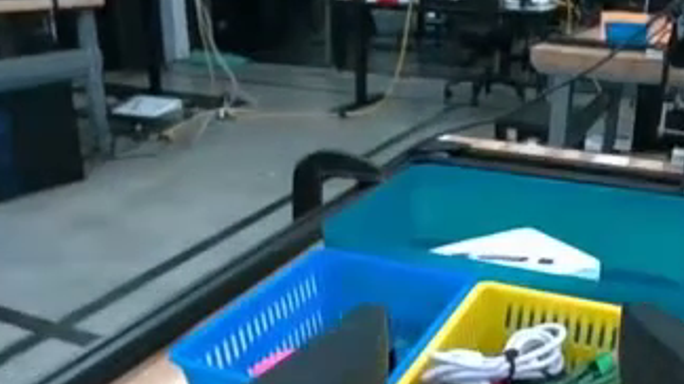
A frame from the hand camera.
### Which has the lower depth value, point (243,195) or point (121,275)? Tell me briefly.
Point (121,275) sits closer.

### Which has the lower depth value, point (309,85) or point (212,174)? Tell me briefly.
Point (212,174) sits closer.

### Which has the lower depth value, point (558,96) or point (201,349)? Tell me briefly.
Point (201,349) sits closer.

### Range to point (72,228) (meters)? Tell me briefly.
It's about 3.05 metres away.

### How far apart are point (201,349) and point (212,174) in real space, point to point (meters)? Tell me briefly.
approx 3.46 metres

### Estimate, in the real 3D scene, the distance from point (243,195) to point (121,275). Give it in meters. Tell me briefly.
0.95 metres or so.

